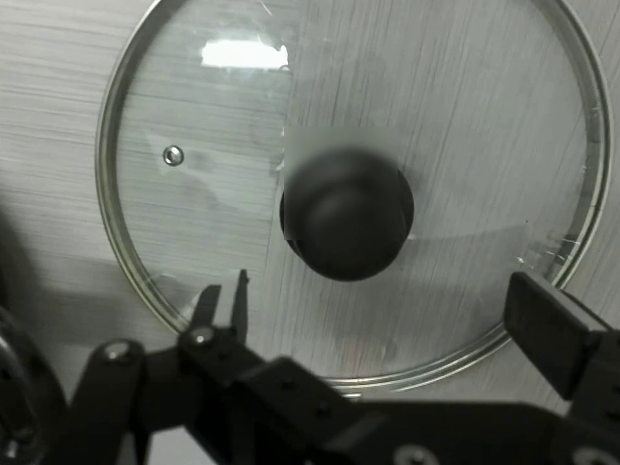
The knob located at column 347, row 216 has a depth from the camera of 20.7 cm.
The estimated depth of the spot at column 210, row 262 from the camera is 26.8 cm.
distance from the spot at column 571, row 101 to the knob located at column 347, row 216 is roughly 12.4 cm
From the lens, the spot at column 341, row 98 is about 23.2 cm away.
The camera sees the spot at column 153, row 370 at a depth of 10.7 cm.
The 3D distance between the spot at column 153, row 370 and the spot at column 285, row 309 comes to 17.5 cm.
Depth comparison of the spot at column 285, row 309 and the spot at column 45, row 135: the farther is the spot at column 285, row 309.
